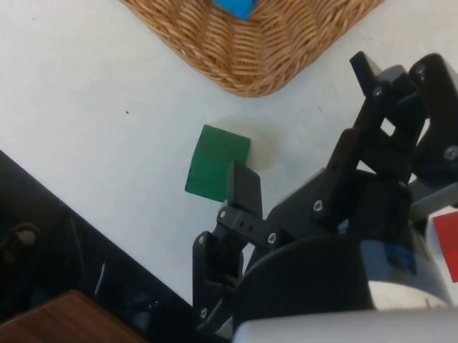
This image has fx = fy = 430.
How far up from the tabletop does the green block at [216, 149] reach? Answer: 0.051 metres
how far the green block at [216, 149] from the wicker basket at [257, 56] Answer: 0.100 metres
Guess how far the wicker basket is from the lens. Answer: 0.339 metres
